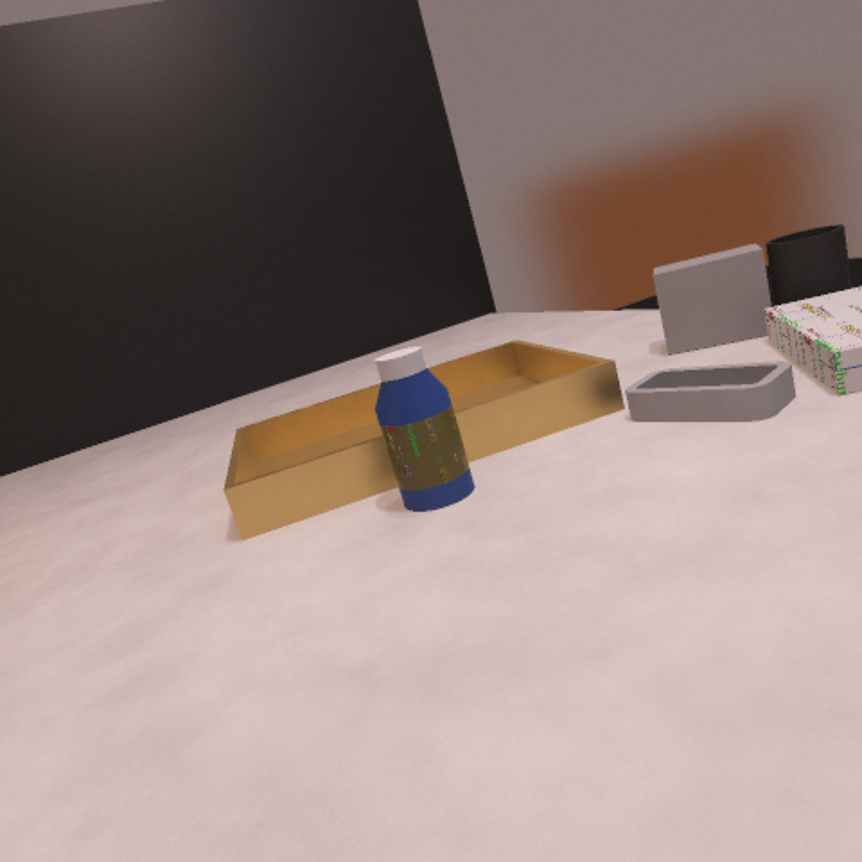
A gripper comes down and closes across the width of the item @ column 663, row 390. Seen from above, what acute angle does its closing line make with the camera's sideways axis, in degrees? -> 40°
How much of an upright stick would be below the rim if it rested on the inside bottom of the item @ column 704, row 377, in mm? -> 14 millimeters
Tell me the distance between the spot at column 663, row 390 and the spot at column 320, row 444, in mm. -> 338 millimeters
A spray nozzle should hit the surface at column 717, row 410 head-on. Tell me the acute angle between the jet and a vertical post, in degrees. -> 90°
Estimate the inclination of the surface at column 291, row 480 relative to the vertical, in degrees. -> 1°
